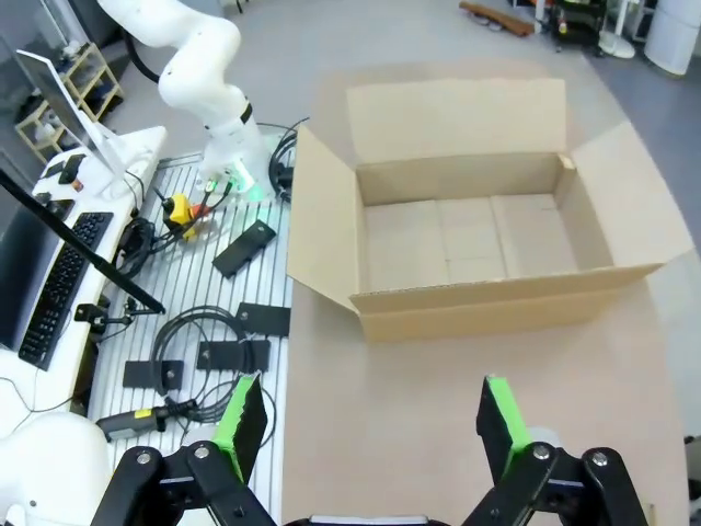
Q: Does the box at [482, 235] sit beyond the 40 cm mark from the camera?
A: Yep
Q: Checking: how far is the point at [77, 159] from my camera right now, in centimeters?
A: 104.2 cm
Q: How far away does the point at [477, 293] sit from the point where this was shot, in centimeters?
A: 41.4 cm
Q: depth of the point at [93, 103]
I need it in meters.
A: 2.630 m
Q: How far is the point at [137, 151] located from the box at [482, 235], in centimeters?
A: 98.7 cm
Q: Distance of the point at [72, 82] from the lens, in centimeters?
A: 233.2 cm
